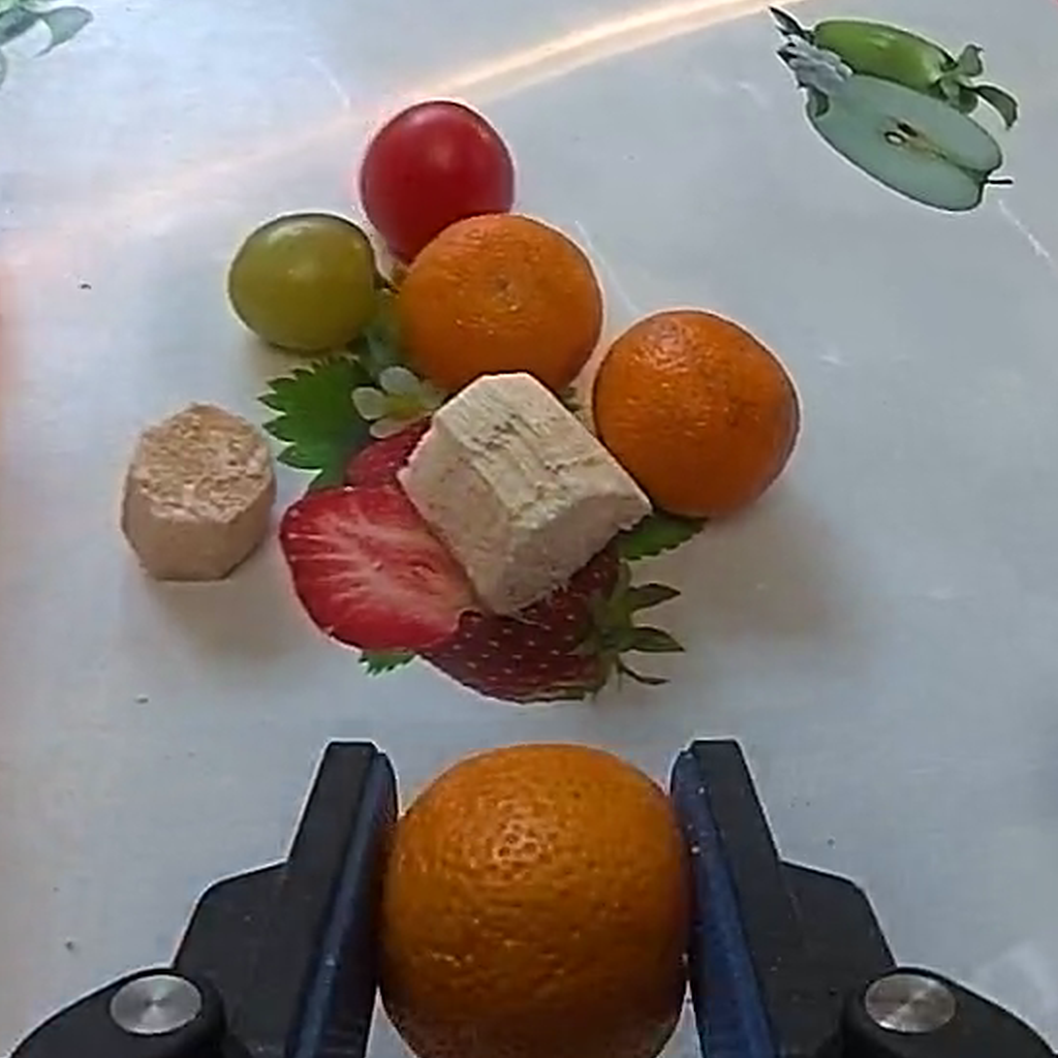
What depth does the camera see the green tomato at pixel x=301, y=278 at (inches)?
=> 8.3 in
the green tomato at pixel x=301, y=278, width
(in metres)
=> 0.027 m
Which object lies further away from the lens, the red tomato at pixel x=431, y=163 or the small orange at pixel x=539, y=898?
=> the red tomato
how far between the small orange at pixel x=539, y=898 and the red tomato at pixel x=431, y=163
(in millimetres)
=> 162 mm
